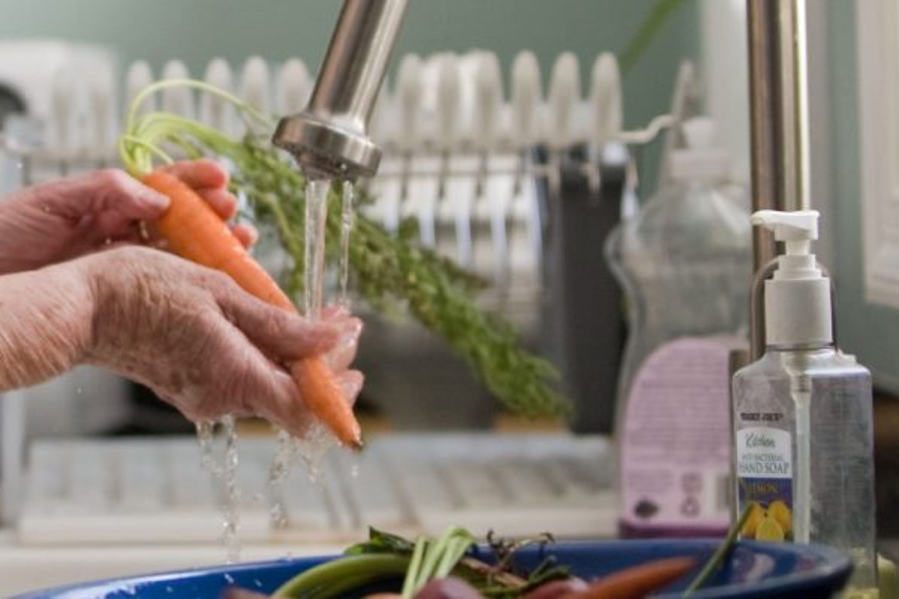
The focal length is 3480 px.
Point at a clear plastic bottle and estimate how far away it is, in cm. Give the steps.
Location: (682, 342)
Endpoints: (669, 535), (697, 120)
Apparent span = sqrt((697 - 669)^2 + (535 - 120)^2) = 416 px
Actual span ≈ 24.0 cm
Distance from the camera = focal length * actual span / apparent span = 3480 * 24.0 / 416 = 200.8 cm
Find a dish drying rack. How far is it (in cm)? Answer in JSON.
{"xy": [429, 183], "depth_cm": 219.7}
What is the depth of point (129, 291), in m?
1.473
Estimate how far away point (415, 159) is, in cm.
217.1
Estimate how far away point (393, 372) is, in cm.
262.7
